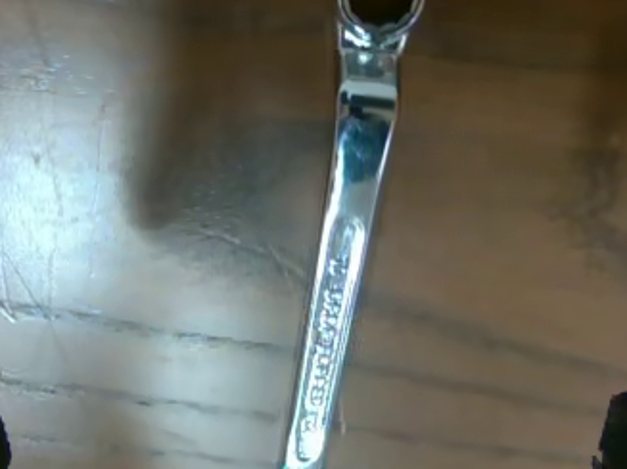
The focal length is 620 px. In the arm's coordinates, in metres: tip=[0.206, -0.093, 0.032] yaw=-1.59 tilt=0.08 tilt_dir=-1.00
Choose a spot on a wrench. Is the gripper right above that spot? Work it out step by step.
Wrench: pixel (342, 240)
Spot straight below the gripper: (284, 294)
Error right in the image ≈ 0.011 m
Error up in the image ≈ 0.019 m
Image right, in the arm's axes = (cos(yaw), sin(yaw)) = (cos(-1.59), sin(-1.59)) = (-0.019, -1.000)
Image up, in the arm's axes = (-sin(yaw), cos(yaw)) = (1.000, -0.019)
Move = error right × image right + error up × image up = 0.011 × (-0.019, -1.000) + 0.019 × (1.000, -0.019) = (0.019, -0.011) m
Target = tip + move = (0.206, -0.093) + (0.019, -0.011) = (0.225, -0.104) m
Length of the move = √(0.019² + (-0.011)²) = 0.022 m
Lined up (within 0.02 m)? 0.022 ≥ 0.02, so no
